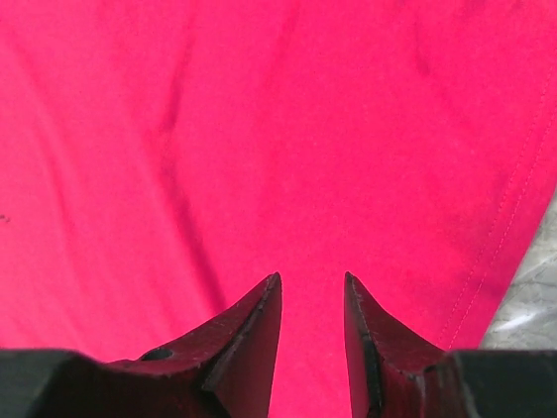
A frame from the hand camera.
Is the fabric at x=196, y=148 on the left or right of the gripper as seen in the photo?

left

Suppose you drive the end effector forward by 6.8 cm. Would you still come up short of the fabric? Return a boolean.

true

